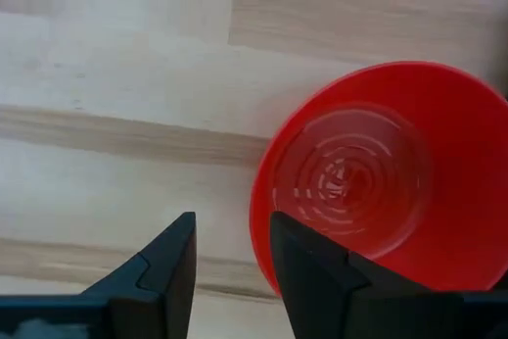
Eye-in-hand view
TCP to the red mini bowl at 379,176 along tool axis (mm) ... 67
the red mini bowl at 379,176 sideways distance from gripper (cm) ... 8.3 right
